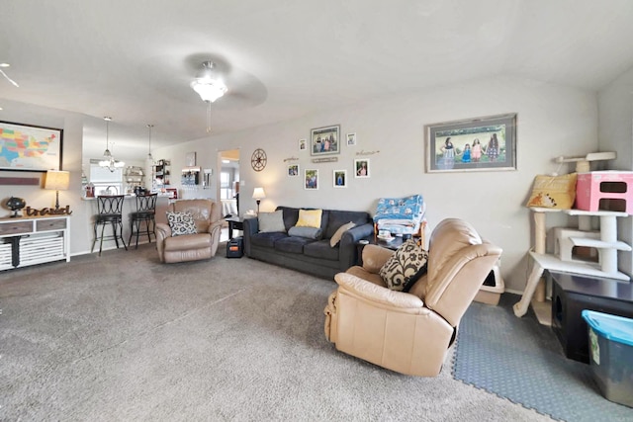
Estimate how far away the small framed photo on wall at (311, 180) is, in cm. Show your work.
Opposite edges: (311, 169), (311, 189)
Actual size ≈ 35.4 cm
Size in the image = 189 - 169 = 20 px
Focal length ≈ 250 px
Depth = focal length * actual size / size in the image = 250 * 35.4 / 20 = 442.5 cm
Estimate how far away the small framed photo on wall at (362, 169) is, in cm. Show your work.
Opposite edges: (361, 158), (361, 178)
Actual size ≈ 29.6 cm
Size in the image = 178 - 158 = 20 px
Depth = focal length * actual size / size in the image = 250 * 29.6 / 20 = 370.0 cm
